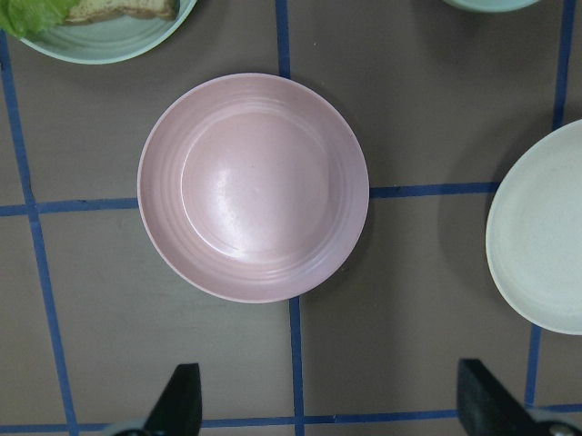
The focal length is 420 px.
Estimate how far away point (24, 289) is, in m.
0.405
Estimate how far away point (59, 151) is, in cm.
37.4
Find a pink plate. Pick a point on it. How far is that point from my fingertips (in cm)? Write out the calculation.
Where the fingertips would meet: pixel (326, 370), depth ≈ 16.0 cm
Pink plate: pixel (253, 188), depth ≈ 38.0 cm
Forward = object depth - fingertip depth = 38.0 - 16.0 = 22.0 cm
Right of the fingertips ≈ -5.0 cm
Down from the fingertips ≈ -8.4 cm
Distance = sqrt(forward^2 + right^2 + down^2) = sqrt(22.0^2 + (-5.0)^2 + (-8.4)^2) = 24.1 cm
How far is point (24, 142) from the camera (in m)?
0.372
